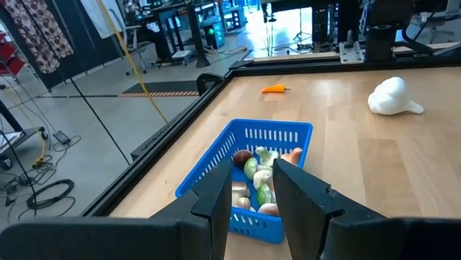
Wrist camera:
Between the blue basket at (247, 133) and the white garlic bulb, the end effector is closest to the blue basket.
